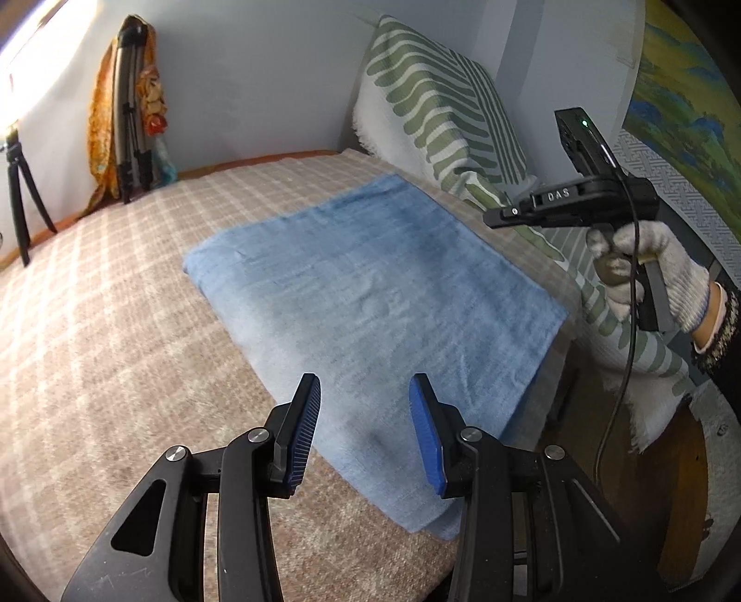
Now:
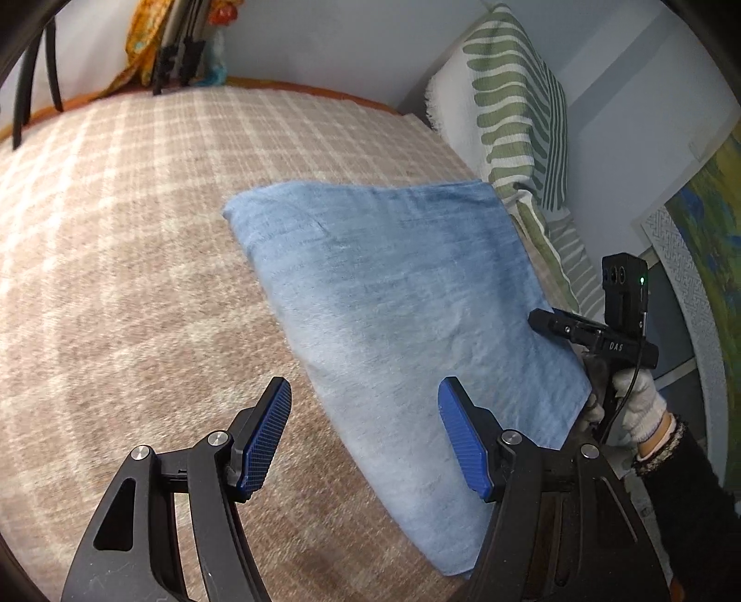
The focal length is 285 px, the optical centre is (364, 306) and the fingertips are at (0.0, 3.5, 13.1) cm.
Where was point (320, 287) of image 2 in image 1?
[239, 290]
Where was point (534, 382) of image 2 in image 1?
[484, 320]
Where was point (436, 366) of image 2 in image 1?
[342, 323]
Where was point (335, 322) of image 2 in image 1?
[249, 309]
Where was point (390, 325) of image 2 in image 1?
[295, 301]
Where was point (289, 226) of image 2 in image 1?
[219, 260]
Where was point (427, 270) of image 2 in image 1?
[334, 257]
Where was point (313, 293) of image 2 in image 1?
[235, 295]
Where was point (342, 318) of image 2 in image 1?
[254, 305]
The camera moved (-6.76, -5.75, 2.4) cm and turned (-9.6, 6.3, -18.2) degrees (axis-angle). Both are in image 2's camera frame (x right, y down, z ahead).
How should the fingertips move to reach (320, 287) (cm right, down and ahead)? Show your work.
Same point in image 1: (239, 290)
Lens distortion: too large to triangulate
Estimated depth ~ 13.6 cm
Right of the camera = (x - centre x) * depth / focal length = (320 - 364) * 13.6 / 285 = -2.1 cm
Down from the camera = (y - centre y) * depth / focal length = (287 - 306) * 13.6 / 285 = -0.9 cm
Offset = (right, down, depth) - fingertips = (-2.1, -0.9, 13.6) - (0.0, 3.5, 13.1) = (-2.1, -4.4, 0.5) cm
Would the fingertips close on that exact spot? no
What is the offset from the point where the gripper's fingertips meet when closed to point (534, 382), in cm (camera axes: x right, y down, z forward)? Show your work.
Same point in image 1: (484, 320)
Lens distortion: too large to triangulate
Estimated depth ~ 18.7 cm
Right of the camera ~ 13.2 cm
Down from the camera ~ 5.9 cm
Offset = (right, down, depth) - fingertips = (13.2, 5.9, 18.7) - (0.0, 3.5, 13.1) = (13.2, 2.4, 5.6) cm
Would the fingertips close on that exact spot? no
